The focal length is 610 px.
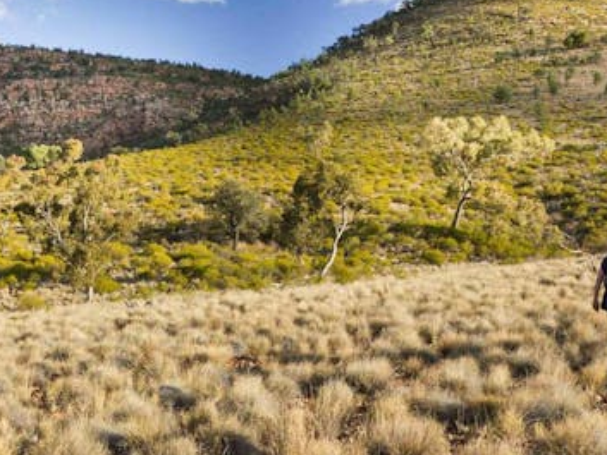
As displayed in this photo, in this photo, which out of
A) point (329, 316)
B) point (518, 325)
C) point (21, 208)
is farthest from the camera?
point (21, 208)

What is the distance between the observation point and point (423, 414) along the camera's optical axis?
305 inches

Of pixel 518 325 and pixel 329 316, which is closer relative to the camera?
pixel 518 325

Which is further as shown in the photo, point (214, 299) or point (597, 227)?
point (597, 227)

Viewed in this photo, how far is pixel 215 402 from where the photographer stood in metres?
8.23

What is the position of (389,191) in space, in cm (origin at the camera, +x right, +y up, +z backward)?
(609, 278, -4773)

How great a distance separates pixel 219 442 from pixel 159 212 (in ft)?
123

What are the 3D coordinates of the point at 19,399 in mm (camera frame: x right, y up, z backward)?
(-4281, -2610, -8738)

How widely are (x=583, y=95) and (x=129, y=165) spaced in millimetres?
48561

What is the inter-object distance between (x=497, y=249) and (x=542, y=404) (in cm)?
2978

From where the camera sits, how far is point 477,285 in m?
19.5

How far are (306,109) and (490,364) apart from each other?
69.8m

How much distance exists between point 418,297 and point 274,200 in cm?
2952

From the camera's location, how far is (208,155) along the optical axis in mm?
64883

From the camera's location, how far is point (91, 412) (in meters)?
8.00

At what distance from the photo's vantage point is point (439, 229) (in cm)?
3947

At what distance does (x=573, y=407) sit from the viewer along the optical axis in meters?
7.47

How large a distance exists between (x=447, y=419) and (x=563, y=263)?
21258 mm

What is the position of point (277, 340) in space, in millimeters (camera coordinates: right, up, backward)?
(-595, -2285, -12613)

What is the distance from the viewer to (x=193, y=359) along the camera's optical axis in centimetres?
1132

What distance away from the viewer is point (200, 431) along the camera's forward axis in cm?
719

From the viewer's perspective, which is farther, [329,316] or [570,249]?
[570,249]

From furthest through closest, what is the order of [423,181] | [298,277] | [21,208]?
1. [423,181]
2. [298,277]
3. [21,208]
